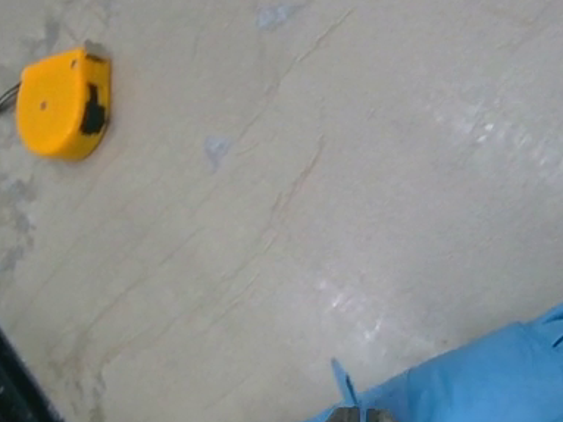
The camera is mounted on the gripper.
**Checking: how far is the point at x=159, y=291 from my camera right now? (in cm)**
34.0 cm

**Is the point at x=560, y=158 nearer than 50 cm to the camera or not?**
yep

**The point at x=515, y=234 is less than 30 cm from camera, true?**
yep

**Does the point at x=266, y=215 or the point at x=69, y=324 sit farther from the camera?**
the point at x=69, y=324

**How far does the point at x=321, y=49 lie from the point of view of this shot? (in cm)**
29.4 cm

